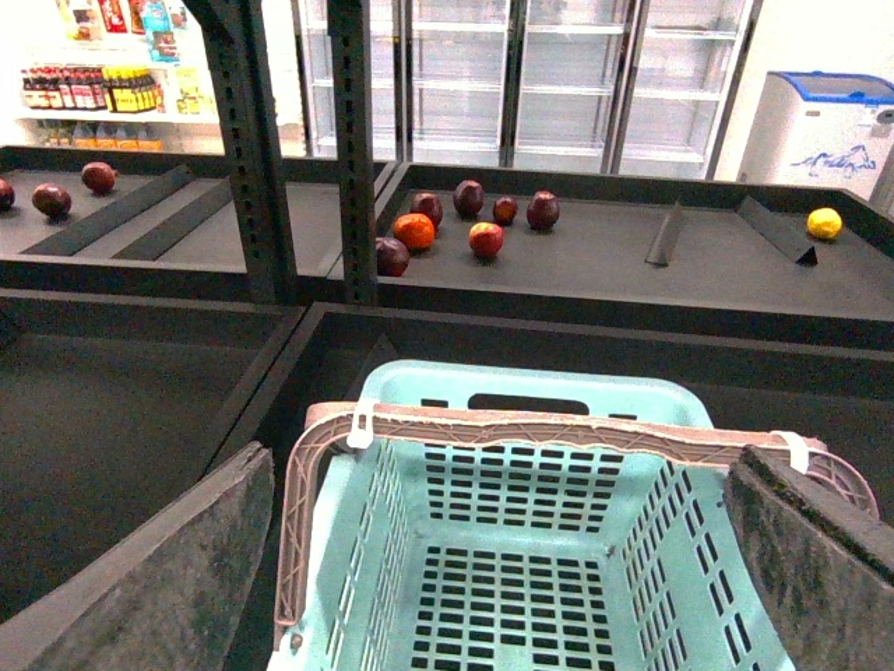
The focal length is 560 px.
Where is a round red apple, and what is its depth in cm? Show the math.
Pixel: (485, 236)
Edges: (486, 222), (486, 257)
Size in the image = 257 - 222 = 35 px
Actual size ≈ 7.5 cm
Depth = focal length * actual size / size in the image = 560 * 7.5 / 35 = 120.0 cm
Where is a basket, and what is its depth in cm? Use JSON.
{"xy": [489, 541], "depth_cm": 56.9}
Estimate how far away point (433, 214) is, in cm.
132.7
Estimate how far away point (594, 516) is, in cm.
54.7
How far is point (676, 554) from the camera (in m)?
0.437
